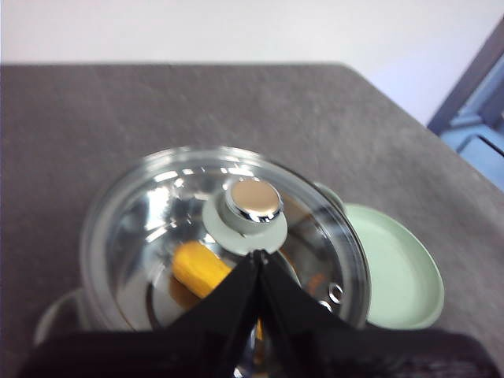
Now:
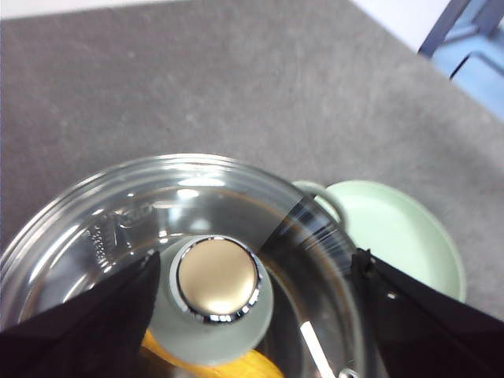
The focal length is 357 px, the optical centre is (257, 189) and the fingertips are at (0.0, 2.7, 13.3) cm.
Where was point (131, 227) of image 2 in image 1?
[181, 201]
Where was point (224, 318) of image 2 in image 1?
[257, 219]
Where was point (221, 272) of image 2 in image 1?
[257, 197]
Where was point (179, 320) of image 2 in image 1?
[225, 227]
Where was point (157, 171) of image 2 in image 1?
[206, 157]
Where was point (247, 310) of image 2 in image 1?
[272, 218]
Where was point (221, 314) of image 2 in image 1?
[256, 215]
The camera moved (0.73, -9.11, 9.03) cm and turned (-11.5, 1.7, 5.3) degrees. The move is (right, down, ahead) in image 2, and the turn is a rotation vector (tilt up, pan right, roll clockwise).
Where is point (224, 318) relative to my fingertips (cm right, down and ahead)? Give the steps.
Same point in image 1: (257, 219)
Lens distortion: small
Corrected for the turn = (257, 219) rotated by (11.5, -1.7, -5.3) degrees = (246, 148)
Disparity in y = 148 − 318 = -170 px
Pixels from centre = 148 − 189 = -41 px
Depth = (focal length × move down − pixels from centre × move ahead) ÷ disparity = (357 × (-9.11) − (-41) × 9.03) ÷ (-170) = (-3252.27 − (-370.23)) ÷ (-170) = -2882.04 ÷ (-170) = 17.0 cm
Right of the camera = (x − centre x) × depth ÷ focal length = (224 − 257) × 17.0 ÷ 357 = -1.6 cm
Down from the camera = (y − centre y) × depth ÷ focal length = (318 − 189) × 17.0 ÷ 357 = 6.1 cm
From the fingertips = (right, down, depth) − fingertips = (-1.6, 6.1, 17.0) − (0.0, 2.7, 13.3) = (-1.6, 3.4, 3.7) cm
If I closed now, would that point be between the fingertips? no
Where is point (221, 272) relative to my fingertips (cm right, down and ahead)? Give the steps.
Same point in image 1: (257, 197)
Lens distortion: small
Corrected for the turn = (257, 197) rotated by (11.5, -1.7, -5.3) degrees = (244, 125)
Disparity in y = 125 − 272 = -147 px
Pixels from centre = 125 − 189 = -64 px
Depth = (focal length × move down − pixels from centre × move ahead) ÷ disparity = (357 × (-9.11) − (-64) × 9.03) ÷ (-147) = (-3252.27 − (-577.92)) ÷ (-147) = -2674.35 ÷ (-147) = 18.2 cm
Right of the camera = (x − centre x) × depth ÷ focal length = (221 − 257) × 18.2 ÷ 357 = -1.8 cm
Down from the camera = (y − centre y) × depth ÷ focal length = (272 − 189) × 18.2 ÷ 357 = 4.2 cm
From the fingertips = (right, down, depth) − fingertips = (-1.8, 4.2, 18.2) − (0.0, 2.7, 13.3) = (-1.8, 1.5, 4.9) cm
If I closed now, would that point be between the fingertips? no
